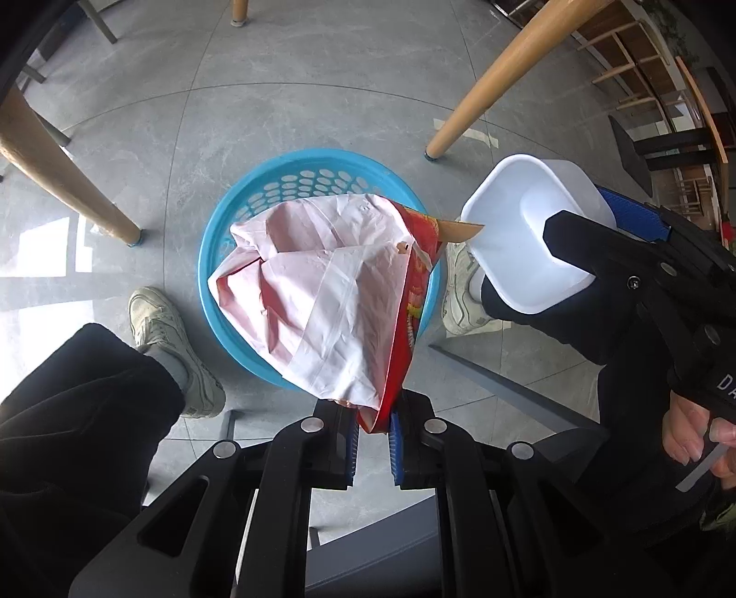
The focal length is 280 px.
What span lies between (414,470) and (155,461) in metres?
0.70

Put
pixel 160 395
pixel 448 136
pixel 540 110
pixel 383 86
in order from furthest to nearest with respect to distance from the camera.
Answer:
pixel 540 110 > pixel 383 86 > pixel 448 136 > pixel 160 395

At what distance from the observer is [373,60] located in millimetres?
526

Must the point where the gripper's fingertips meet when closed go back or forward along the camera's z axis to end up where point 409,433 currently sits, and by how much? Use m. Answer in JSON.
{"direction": "back", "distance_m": 0.052}

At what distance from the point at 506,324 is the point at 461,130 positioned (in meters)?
0.49

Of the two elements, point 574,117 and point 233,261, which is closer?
point 233,261

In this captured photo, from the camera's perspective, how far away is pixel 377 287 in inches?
3.37

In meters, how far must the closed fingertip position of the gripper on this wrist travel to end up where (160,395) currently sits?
0.29

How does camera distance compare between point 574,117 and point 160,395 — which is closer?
point 160,395

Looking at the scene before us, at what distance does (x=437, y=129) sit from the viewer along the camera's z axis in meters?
0.59

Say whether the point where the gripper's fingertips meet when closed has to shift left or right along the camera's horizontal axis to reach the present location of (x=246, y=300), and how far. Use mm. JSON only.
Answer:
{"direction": "left", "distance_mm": 36}

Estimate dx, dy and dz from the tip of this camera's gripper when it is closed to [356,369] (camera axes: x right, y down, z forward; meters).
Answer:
(-0.004, -0.016, -0.053)

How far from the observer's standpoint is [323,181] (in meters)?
0.33

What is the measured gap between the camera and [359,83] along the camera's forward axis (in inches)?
20.56

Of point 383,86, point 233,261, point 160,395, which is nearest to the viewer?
point 233,261

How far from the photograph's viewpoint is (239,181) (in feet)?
0.83

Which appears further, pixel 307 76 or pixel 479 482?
pixel 307 76

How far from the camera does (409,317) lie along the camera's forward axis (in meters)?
0.09

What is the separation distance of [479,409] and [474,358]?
0.502ft

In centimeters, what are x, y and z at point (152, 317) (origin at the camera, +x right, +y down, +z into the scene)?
(-37.9, 2.3, 37.8)

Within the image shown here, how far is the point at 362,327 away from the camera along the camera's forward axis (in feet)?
0.26

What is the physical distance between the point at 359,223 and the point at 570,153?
1.17 metres

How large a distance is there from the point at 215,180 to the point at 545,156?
968 millimetres

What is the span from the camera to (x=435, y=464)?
0.07m

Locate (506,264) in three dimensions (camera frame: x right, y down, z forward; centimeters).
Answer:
(5.9, -1.8, 11.5)

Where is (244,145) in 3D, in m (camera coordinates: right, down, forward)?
(-0.256, -0.319, 0.461)

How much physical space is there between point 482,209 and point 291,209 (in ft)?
0.26
